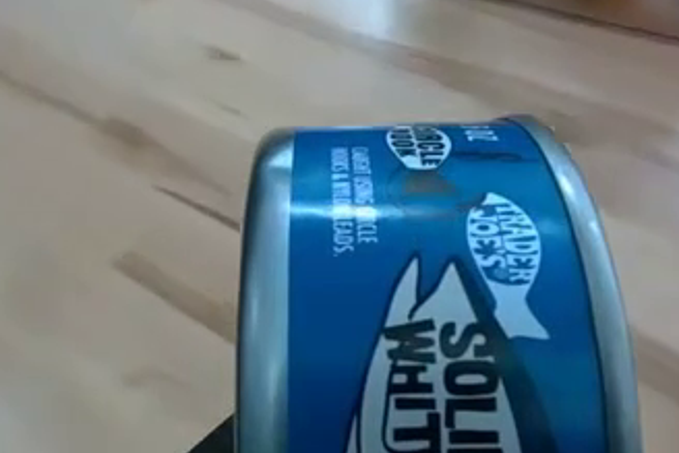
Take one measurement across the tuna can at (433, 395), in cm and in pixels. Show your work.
Real size ≈ 3.4 cm
Edges: (239, 399), (635, 392)
Size in the image = √((635 - 239)² + (399 - 392)²) = 396 px
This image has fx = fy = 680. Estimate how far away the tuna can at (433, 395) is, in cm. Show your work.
Distance = focal length · real size / size in the image = 680 · 3.4 / 396 = 5.8 cm
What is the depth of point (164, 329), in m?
0.278
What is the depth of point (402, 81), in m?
0.332
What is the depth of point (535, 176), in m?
0.068
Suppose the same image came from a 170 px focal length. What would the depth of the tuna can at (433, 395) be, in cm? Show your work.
Distance = focal length · real size / size in the image = 170 · 3.4 / 396 = 1.5 cm
